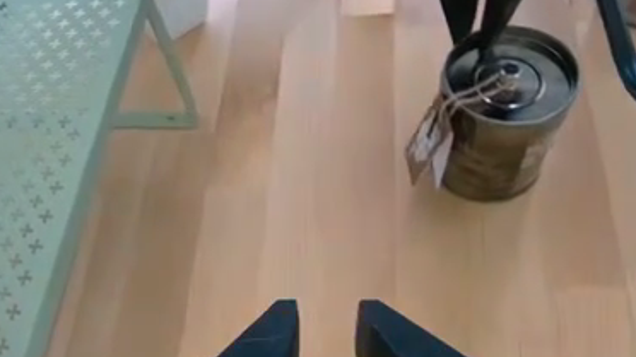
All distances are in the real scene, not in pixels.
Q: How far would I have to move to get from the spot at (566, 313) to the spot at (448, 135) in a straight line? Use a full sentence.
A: In the real scene, the spot at (566, 313) and the spot at (448, 135) are separated by 0.133 metres, point to point.
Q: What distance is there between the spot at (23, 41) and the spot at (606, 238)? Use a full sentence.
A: Taking depth into account, the spot at (23, 41) and the spot at (606, 238) are 0.386 metres apart.
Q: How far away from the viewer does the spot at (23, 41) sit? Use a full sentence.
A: The distance between the lens and the spot at (23, 41) is 0.323 metres.
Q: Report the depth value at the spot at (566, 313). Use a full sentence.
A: Looking through the camera, the spot at (566, 313) is about 0.349 metres away.
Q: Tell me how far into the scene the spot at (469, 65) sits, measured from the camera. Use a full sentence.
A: The estimated depth of the spot at (469, 65) from the camera is 0.347 metres.
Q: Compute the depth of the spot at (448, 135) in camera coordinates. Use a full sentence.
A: The photo places the spot at (448, 135) at a depth of 0.352 metres.
